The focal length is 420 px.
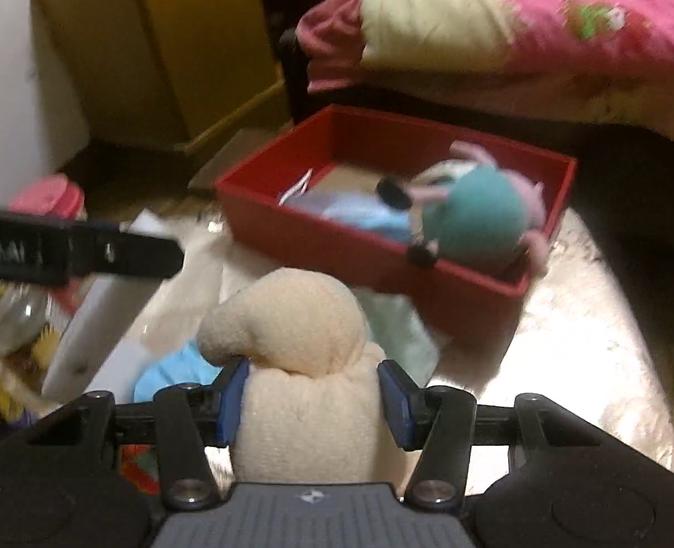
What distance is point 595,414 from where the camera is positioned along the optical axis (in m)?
0.235

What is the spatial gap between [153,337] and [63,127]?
956mm

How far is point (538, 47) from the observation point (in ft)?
1.142

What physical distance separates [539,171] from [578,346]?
160 millimetres

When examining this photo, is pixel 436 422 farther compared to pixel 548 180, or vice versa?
pixel 548 180

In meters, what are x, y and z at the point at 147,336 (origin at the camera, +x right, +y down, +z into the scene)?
(-0.162, 0.054, 0.328)

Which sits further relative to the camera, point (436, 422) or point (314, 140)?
point (314, 140)

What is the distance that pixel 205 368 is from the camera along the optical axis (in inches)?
11.07

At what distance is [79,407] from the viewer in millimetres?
76

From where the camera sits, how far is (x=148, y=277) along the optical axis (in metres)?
0.139

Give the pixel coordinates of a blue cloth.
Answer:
[174, 375]

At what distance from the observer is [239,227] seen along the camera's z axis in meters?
0.376

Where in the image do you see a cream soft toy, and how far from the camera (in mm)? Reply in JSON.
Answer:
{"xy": [297, 324], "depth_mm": 129}

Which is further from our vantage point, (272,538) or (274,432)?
(274,432)

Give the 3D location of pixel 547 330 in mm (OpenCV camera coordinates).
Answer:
(160, 43, 286)

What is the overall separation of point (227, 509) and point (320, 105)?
21.59 inches

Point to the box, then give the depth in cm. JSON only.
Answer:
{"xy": [364, 263], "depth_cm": 29.8}

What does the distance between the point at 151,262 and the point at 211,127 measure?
0.830 m

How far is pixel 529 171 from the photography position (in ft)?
1.142

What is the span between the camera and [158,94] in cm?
75.8
